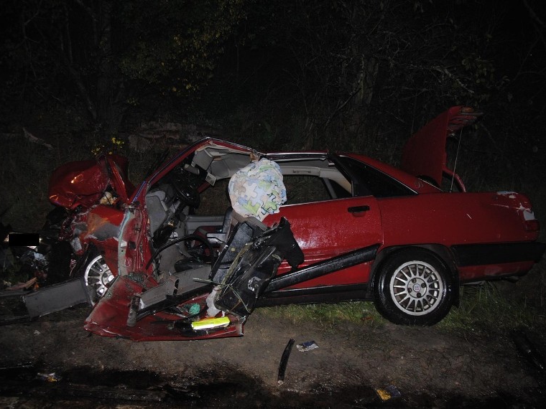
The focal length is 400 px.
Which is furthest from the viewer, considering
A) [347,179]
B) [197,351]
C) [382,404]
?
[347,179]

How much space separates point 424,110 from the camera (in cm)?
908

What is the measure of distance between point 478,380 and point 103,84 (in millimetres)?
8493

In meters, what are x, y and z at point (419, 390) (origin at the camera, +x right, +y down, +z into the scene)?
(1.16, 1.47, 3.17)

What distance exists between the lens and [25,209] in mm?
6060

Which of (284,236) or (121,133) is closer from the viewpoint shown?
(284,236)

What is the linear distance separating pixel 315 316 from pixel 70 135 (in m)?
6.76

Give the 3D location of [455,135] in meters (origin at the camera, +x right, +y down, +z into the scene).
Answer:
(2.02, -0.77, 4.46)

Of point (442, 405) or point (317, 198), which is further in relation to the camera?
point (317, 198)

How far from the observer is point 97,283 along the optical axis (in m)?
4.28

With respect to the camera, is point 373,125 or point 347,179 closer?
point 347,179

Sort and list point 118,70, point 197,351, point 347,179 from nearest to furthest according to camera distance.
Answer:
point 197,351, point 347,179, point 118,70

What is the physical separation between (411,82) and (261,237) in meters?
5.79

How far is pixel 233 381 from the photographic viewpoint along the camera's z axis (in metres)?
3.17

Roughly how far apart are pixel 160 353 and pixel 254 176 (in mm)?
1778

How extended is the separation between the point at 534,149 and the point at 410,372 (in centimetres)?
833

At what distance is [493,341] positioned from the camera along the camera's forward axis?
3.91 meters

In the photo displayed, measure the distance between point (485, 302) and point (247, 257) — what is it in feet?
9.13

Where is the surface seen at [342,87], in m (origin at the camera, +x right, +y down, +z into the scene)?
(1.40, -2.37, 8.11)

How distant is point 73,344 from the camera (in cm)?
359

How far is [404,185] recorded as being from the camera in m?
4.01

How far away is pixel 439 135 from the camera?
4.03 metres

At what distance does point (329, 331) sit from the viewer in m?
3.96
